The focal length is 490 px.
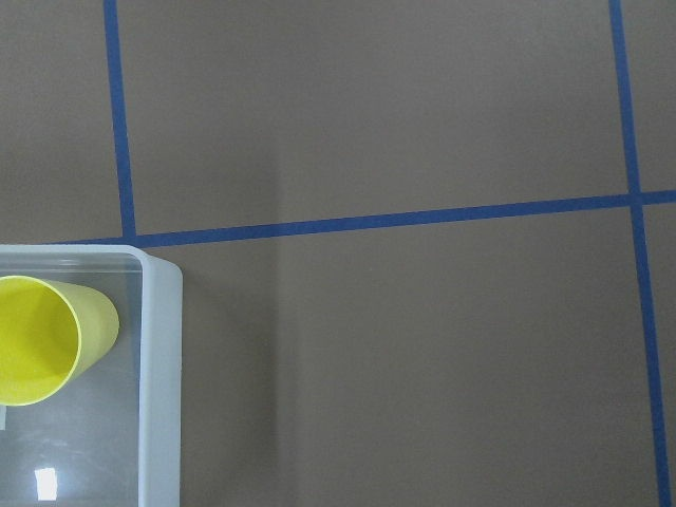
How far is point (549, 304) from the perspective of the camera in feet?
1.24

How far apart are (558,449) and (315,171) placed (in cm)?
28.3

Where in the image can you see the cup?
(41, 339)

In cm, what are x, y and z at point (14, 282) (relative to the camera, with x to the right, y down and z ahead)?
(-19.6, 1.6, 29.7)

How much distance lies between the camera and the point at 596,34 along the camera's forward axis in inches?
14.96

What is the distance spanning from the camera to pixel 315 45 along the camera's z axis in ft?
1.22

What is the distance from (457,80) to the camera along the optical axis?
1.232 feet

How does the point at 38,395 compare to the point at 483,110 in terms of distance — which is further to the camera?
the point at 483,110

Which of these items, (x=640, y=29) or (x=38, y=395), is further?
(x=640, y=29)

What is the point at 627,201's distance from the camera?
380mm

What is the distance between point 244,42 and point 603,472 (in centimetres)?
42.9

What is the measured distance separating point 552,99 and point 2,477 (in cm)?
50.2

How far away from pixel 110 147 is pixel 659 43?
43.0cm

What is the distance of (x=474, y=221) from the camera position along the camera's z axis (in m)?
0.38

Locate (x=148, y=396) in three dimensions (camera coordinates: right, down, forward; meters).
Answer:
(-0.108, 0.080, 0.279)

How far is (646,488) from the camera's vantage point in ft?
1.25

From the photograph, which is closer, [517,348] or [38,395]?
[38,395]

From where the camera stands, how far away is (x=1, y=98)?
363 mm
